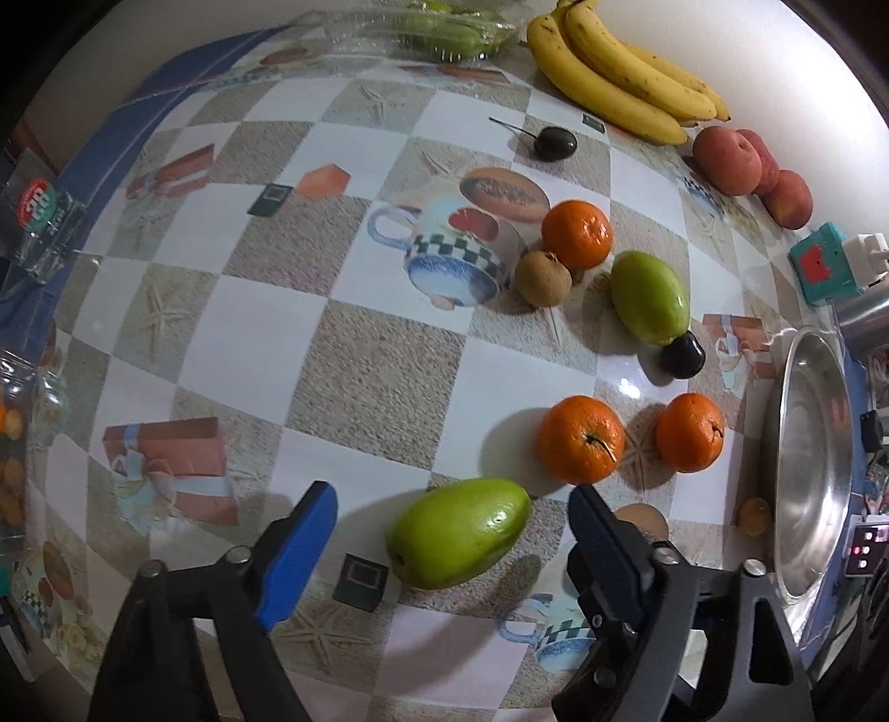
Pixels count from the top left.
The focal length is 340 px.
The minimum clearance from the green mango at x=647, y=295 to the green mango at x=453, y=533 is 90 mm.
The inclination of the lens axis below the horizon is 74°.
